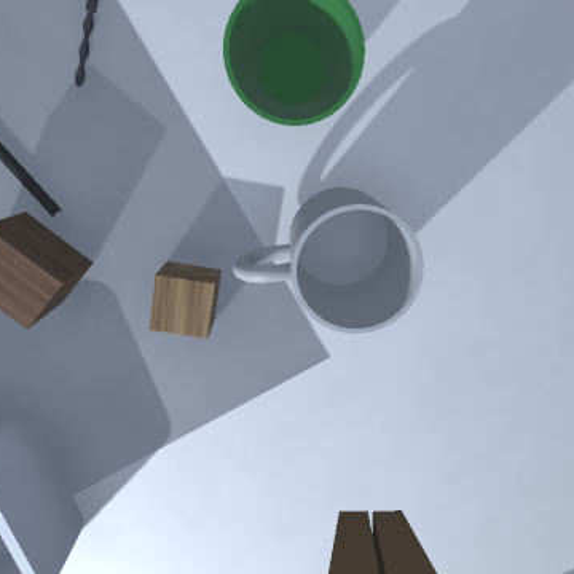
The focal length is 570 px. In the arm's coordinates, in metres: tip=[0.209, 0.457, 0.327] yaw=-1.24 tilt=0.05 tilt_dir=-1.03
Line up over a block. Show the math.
Block: pixel (185, 300)
Going straight down, the gripper lands at: (305, 234)
Error right in the picture ≈ -0.082 m
Error up in the picture ≈ -0.036 m
Picture right, in the arm's axes = (cos(yaw), sin(yaw)) = (cos(-1.24), sin(-1.24)) = (0.325, -0.946)
Picture up, in the arm's axes = (-sin(yaw), cos(yaw)) = (0.946, 0.325)
Move = error right × picture right + error up × picture up = -0.082 × (0.325, -0.946) + (-0.036) × (0.946, 0.325) = (-0.061, 0.066) m
Goal = tip + move = (0.209, 0.457) + (-0.061, 0.066) = (0.148, 0.523) m
Distance to move = √((-0.061)² + 0.066²) = 0.090 m
Lined up already (within 0.02 m)? 0.090 ≥ 0.02, so no
